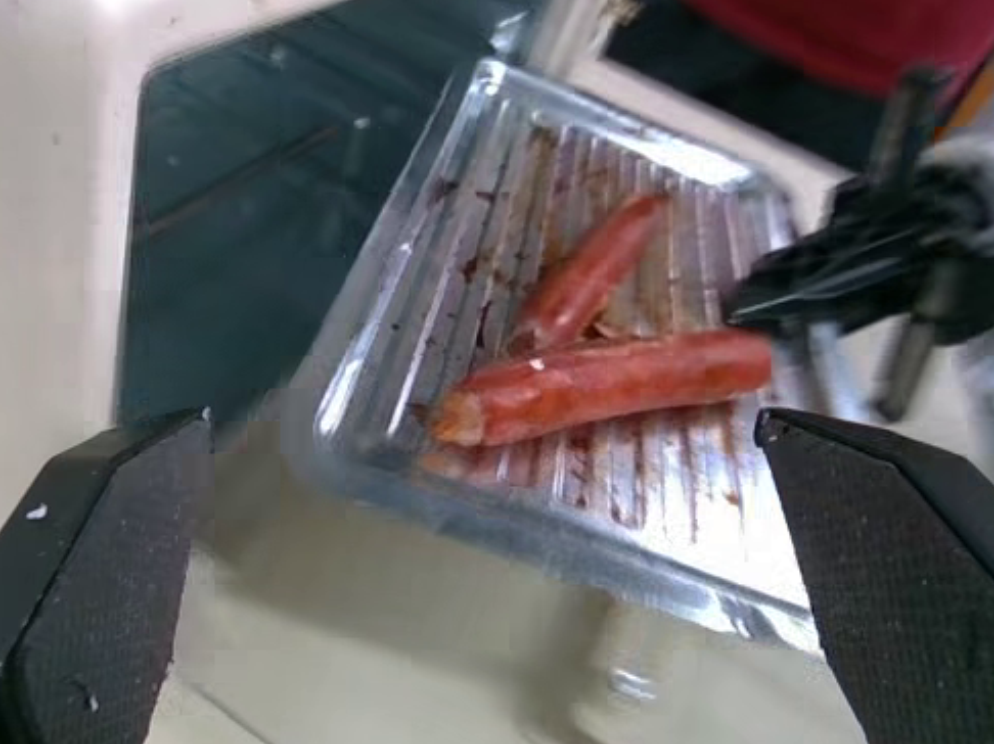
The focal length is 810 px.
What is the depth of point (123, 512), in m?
0.077
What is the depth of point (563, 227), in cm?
27.0
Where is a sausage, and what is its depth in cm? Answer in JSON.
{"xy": [508, 401], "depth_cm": 18.7}
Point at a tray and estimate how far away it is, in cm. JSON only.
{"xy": [653, 509], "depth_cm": 19.0}
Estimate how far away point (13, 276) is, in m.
0.110
